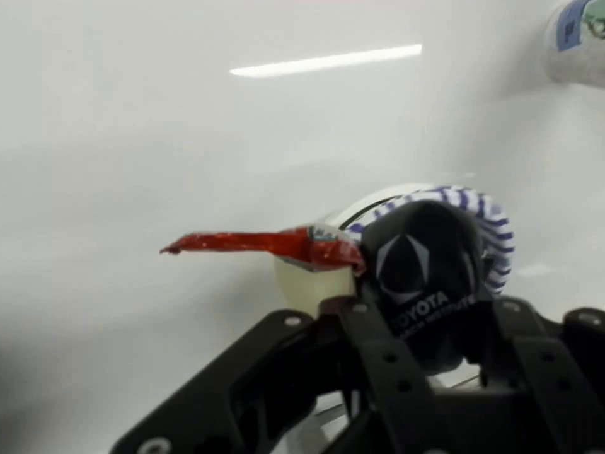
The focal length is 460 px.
Give the depth of pixel x=169, y=38 relative to the camera.
Pixel x=169, y=38 appears at a camera distance of 25.7 cm.

What distance separates pixel x=517, y=114 from the camera?
The photo places pixel x=517, y=114 at a depth of 36.6 cm.

So how far away from us is pixel x=491, y=392 in this picture?
The depth of pixel x=491, y=392 is 9.4 cm.

